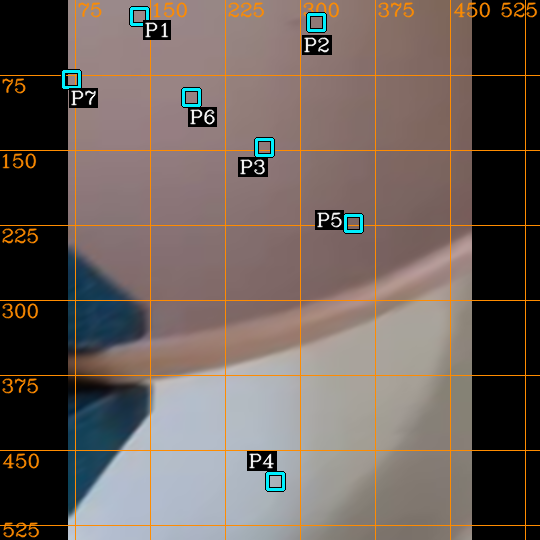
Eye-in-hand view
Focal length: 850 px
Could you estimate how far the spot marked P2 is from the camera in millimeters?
154 millimetres
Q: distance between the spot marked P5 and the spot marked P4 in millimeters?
133 millimetres
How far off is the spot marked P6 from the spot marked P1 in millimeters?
23 millimetres
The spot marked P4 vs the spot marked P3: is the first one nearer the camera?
no
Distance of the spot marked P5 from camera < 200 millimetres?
yes
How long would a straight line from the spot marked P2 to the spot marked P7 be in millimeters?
45 millimetres
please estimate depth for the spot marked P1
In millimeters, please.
155 millimetres
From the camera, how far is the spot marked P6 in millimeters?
145 millimetres
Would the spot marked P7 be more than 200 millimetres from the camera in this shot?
no
